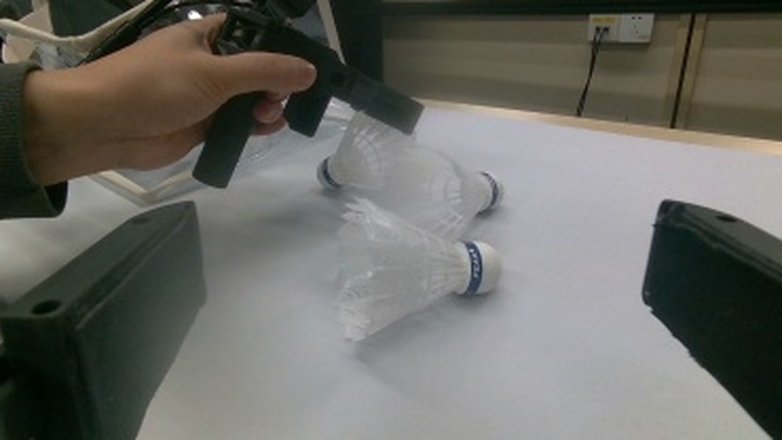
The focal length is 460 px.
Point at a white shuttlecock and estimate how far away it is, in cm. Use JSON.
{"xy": [370, 144], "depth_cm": 31.3}
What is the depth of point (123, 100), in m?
0.231
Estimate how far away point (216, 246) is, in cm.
29.1
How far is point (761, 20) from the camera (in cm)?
114.1
